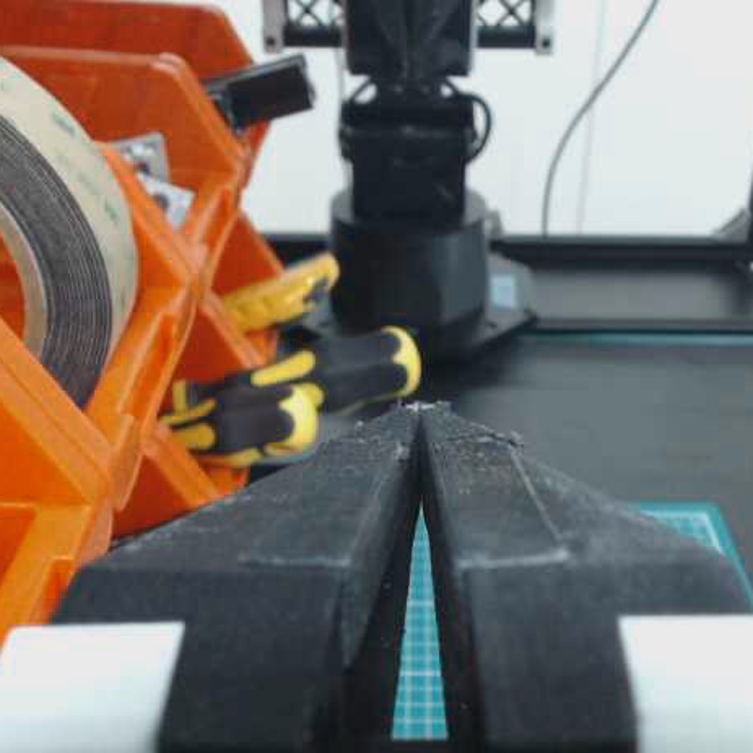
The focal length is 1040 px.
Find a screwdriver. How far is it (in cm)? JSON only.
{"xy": [239, 426], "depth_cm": 44.3}
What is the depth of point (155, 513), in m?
0.439
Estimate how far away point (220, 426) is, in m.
0.442
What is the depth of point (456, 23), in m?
0.585
